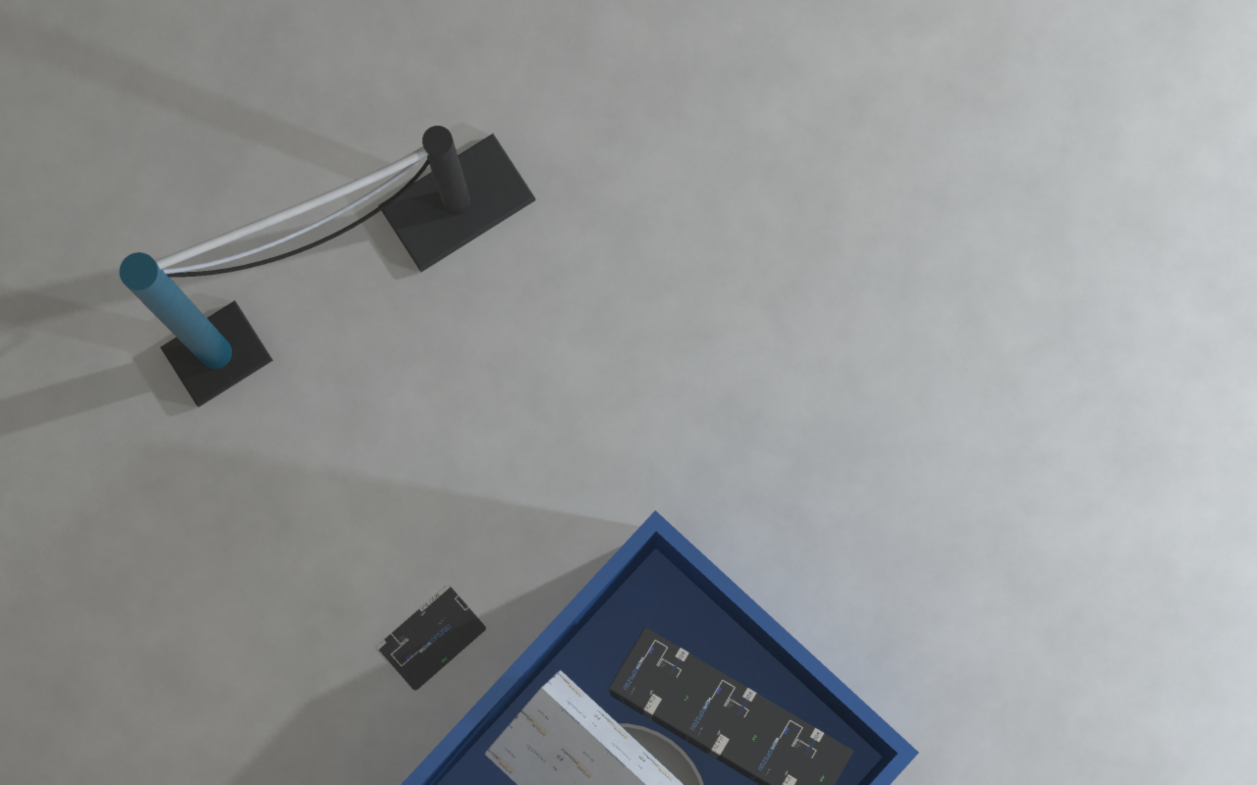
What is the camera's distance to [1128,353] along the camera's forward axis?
2.69 metres

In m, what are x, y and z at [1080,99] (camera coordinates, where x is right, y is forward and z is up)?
(0.416, 2.725, 0.270)

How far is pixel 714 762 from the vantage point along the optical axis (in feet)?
8.66

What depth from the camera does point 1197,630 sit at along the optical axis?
2656 millimetres

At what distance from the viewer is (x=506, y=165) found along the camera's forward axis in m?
2.71

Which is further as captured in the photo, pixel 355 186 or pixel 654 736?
pixel 654 736

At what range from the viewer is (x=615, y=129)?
2.72 m

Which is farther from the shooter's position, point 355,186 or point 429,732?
point 429,732

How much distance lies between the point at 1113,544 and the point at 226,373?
81.5 centimetres

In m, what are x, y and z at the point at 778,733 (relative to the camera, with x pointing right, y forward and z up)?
(0.125, 2.478, -0.286)

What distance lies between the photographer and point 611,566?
249.7 cm

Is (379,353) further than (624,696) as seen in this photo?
Yes

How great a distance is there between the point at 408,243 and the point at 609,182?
0.634ft

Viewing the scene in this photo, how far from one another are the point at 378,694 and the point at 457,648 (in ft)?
0.27

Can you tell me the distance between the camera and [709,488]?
2677mm

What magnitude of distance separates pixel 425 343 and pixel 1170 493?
27.06 inches

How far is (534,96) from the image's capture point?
107.44 inches
